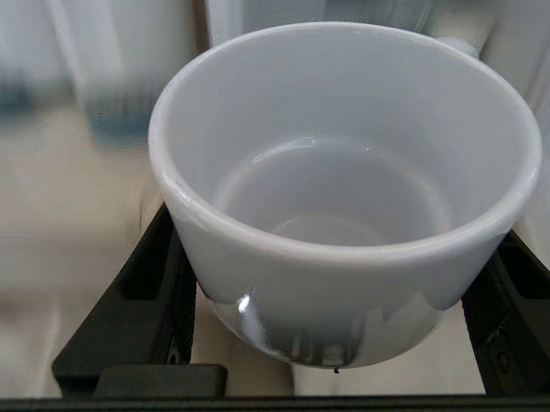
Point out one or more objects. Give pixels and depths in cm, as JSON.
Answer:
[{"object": "cup", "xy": [342, 171], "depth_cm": 12.4}]

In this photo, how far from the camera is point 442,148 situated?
0.335 ft

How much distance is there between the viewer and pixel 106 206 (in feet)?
1.299

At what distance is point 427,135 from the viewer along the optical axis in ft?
0.346

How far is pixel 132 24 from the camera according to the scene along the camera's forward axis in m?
0.538

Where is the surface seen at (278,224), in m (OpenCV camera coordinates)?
(0.001, 0.006, 0.125)

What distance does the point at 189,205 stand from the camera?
0.212 ft

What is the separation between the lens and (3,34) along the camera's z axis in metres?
0.593

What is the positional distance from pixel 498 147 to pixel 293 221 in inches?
2.57

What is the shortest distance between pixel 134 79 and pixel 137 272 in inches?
22.30

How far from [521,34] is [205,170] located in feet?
1.430

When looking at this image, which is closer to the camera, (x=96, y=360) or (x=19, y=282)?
(x=96, y=360)

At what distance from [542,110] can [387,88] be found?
346 mm

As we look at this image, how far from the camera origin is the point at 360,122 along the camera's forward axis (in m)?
0.116

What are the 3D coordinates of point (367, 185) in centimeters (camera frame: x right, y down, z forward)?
(3.1, -0.7, 12.2)

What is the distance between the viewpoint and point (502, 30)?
412 millimetres

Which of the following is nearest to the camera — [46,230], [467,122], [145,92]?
[467,122]

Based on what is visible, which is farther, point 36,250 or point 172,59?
point 172,59
